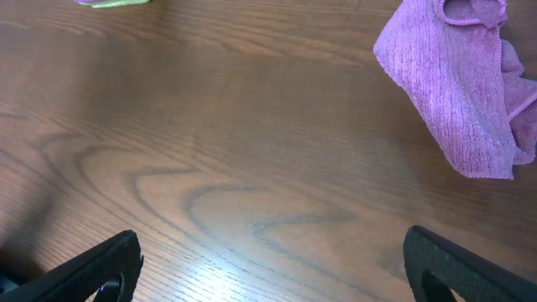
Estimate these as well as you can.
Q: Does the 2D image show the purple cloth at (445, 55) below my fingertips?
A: no
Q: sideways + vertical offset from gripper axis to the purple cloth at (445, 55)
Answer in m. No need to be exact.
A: 0.16m to the right, 0.05m up
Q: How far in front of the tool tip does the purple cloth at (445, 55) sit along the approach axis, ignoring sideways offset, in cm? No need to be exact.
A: 19cm
